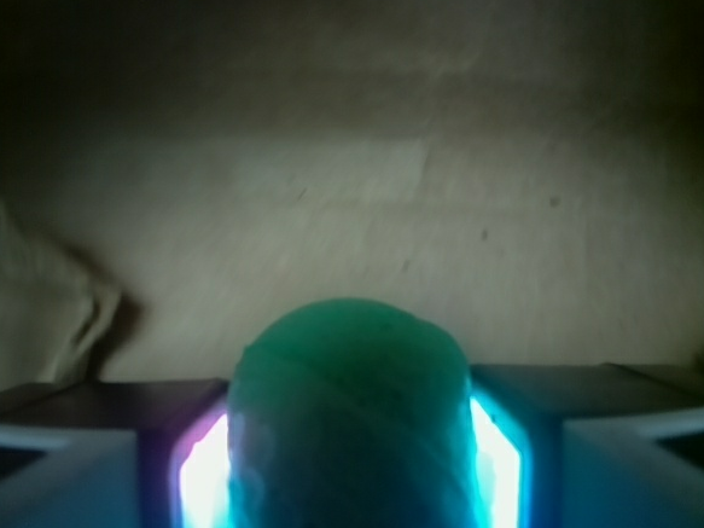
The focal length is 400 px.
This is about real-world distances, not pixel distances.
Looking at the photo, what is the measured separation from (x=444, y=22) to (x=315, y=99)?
25 mm

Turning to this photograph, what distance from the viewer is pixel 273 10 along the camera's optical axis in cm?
6.2

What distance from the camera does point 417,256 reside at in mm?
74

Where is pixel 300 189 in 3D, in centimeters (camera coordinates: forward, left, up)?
(7.1, 0.9, 1.3)

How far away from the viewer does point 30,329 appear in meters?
0.067

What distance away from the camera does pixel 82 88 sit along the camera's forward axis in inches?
2.53

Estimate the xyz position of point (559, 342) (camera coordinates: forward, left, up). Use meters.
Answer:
(0.074, -0.039, -0.015)

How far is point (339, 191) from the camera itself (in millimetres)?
72

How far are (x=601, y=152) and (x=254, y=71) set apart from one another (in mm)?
63

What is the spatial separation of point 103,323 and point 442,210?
65 mm

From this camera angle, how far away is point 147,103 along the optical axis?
2.59 inches

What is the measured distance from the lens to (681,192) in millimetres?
72

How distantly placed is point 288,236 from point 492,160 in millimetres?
39

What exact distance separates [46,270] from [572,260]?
9.6cm

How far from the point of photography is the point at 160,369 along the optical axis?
0.072 meters

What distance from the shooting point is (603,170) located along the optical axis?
7.2 centimetres

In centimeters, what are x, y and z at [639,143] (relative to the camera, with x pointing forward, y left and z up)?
(7.1, -5.3, 2.2)

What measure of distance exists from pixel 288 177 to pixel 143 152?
2.6cm
